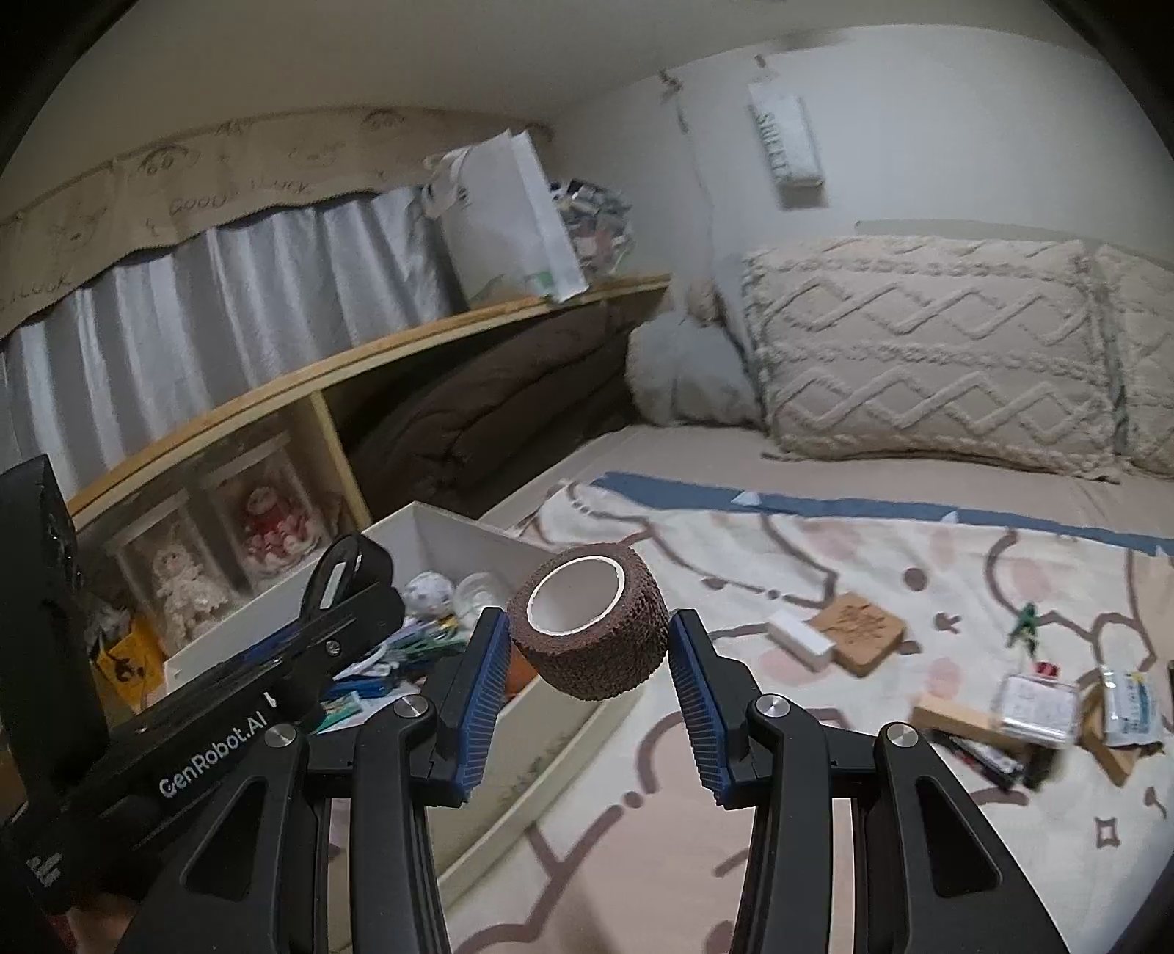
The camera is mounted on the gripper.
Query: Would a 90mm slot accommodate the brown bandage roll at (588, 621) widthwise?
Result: yes
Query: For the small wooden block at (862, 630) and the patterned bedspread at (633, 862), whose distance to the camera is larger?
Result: small wooden block
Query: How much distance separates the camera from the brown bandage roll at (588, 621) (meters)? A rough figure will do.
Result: 0.12
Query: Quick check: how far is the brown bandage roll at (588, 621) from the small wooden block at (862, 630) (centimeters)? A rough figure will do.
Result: 30
